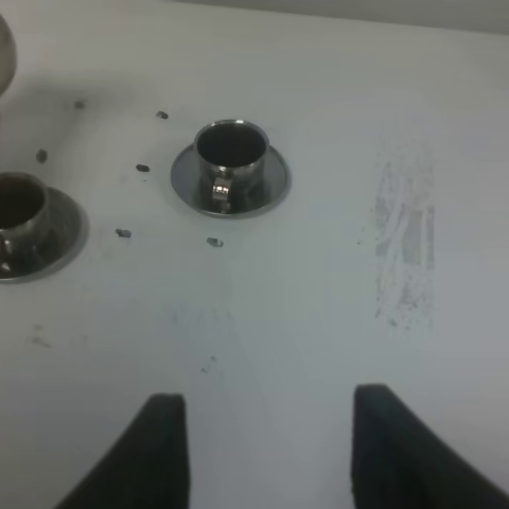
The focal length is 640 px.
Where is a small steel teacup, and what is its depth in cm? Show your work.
Pixel: (4, 211)
Opposite edges: (3, 173), (9, 271)
Apparent size = √((9 − 3)² + (271 − 173)²) = 98 px
Real size ≈ 7.3 cm
Distance from the camera = focal length × real size / apparent size = 640 × 7.3 / 98 = 47.7 cm
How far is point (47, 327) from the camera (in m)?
0.430
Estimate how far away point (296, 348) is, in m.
0.421
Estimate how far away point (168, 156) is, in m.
0.543
